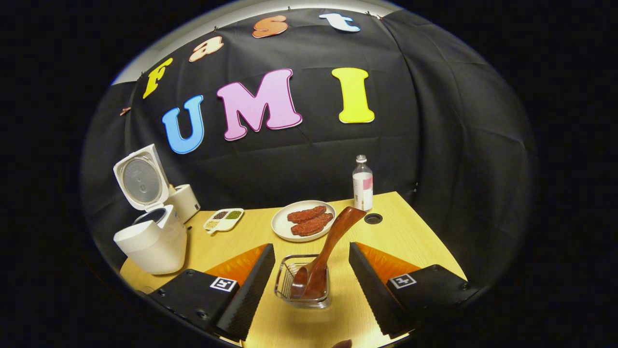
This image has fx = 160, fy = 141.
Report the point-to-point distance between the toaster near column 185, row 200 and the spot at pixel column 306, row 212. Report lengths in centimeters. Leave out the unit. 59.0
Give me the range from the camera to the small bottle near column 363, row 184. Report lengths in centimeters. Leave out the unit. 43.2
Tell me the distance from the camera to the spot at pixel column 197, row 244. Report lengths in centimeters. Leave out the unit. 38.7
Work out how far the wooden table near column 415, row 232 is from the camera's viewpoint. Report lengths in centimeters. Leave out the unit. 31.5
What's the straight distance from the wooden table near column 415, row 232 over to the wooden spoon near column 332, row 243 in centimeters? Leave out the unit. 28.4
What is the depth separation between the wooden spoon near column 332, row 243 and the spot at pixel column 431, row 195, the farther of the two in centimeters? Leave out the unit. 41.5
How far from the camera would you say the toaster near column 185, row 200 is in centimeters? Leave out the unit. 55.7
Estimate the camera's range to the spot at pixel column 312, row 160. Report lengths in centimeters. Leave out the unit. 66.2
